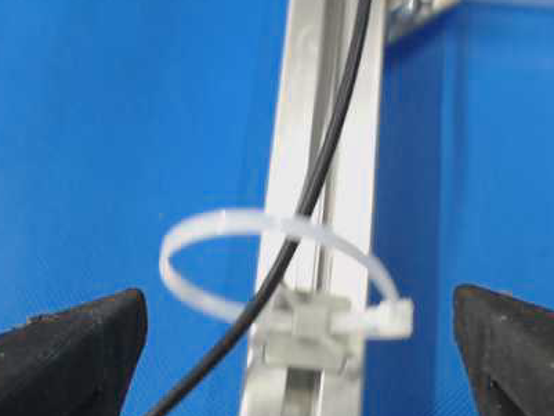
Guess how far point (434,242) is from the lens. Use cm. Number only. 26.1
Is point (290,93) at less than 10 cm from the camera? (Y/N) N.
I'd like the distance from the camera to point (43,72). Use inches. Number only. 11.4
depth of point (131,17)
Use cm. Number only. 30.4
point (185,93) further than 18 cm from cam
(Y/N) Y.
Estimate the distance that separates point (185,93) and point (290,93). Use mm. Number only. 47
